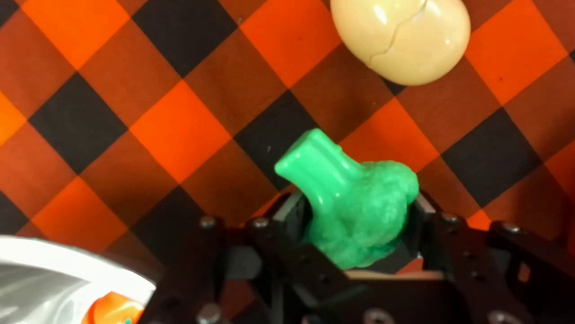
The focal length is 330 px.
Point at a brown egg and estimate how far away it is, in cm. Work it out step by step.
Pixel: (404, 40)
Endpoints: (344, 43), (468, 43)
Apparent size = 468 - 344 = 124 px
True size ≈ 5.2 cm
Distance = focal length · true size / apparent size = 330 · 5.2 / 124 = 13.8 cm
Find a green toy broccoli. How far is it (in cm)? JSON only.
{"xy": [355, 202], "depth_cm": 14.2}
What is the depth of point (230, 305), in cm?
20.4
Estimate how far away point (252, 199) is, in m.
0.191
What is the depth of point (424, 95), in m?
0.177
